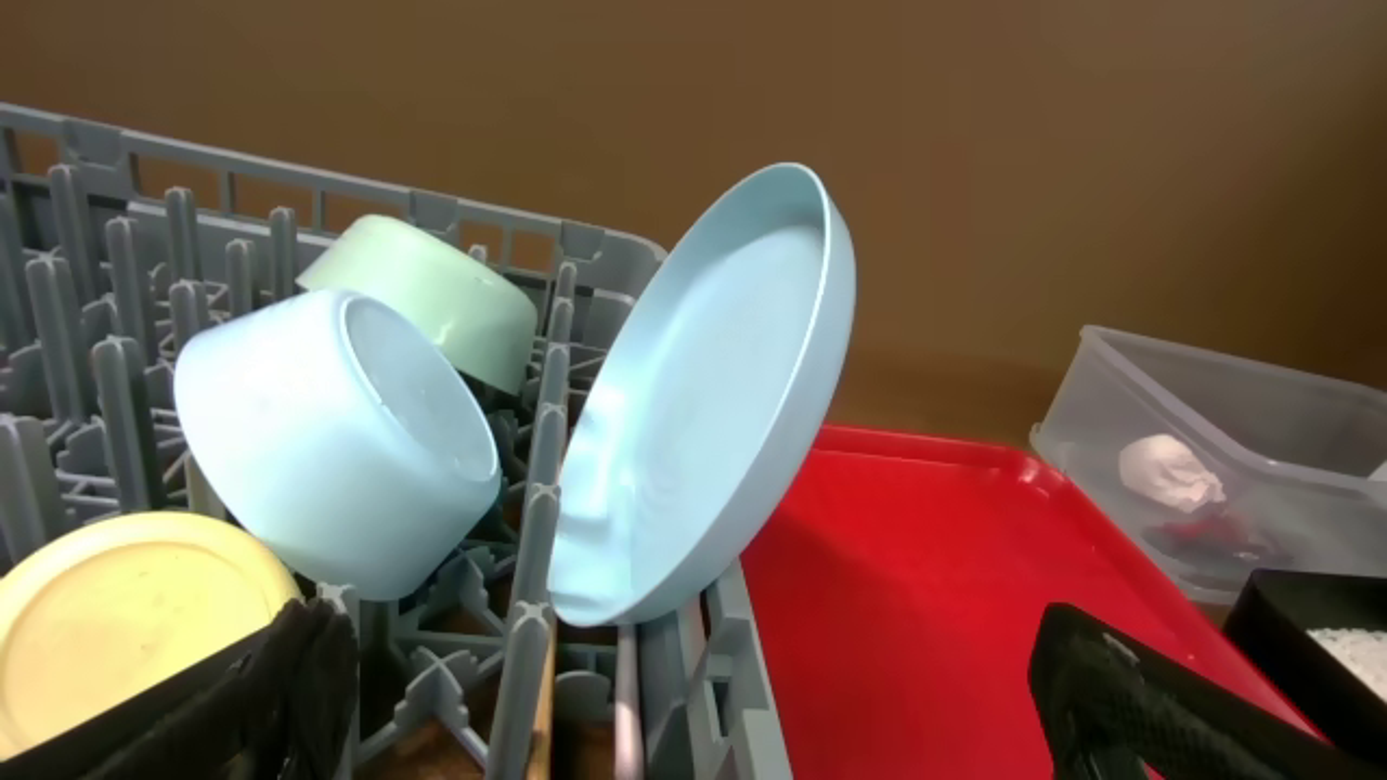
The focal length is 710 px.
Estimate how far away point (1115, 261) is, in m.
0.696
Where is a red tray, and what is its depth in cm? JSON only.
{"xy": [932, 534], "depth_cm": 43.4}
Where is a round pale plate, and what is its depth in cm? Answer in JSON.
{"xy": [157, 583], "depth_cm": 14.6}
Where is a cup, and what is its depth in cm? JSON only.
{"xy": [330, 412], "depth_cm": 21.0}
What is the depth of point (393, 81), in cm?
50.9
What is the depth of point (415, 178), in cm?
54.7
